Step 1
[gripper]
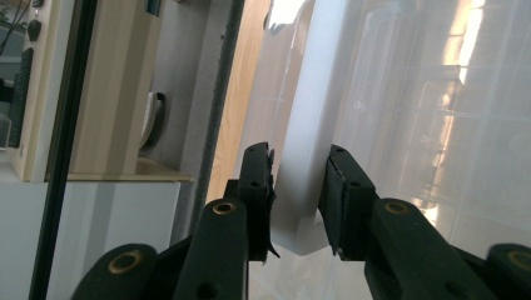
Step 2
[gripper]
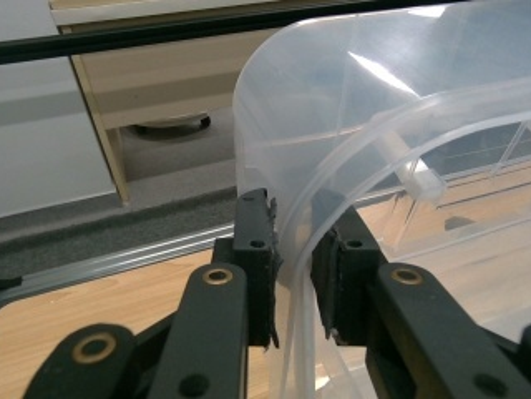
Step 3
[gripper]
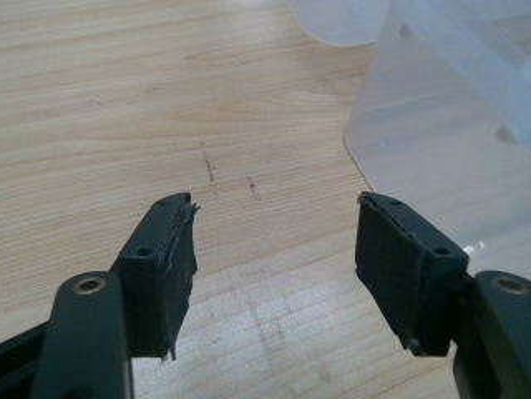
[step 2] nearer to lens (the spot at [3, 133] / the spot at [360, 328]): The spot at [360, 328]
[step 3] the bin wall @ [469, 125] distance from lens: 14.2 cm
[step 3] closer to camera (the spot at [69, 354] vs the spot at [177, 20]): The spot at [69, 354]
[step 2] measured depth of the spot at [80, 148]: 122.4 cm
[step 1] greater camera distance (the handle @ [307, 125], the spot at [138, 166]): The spot at [138, 166]
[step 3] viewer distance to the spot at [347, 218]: 20.0 cm
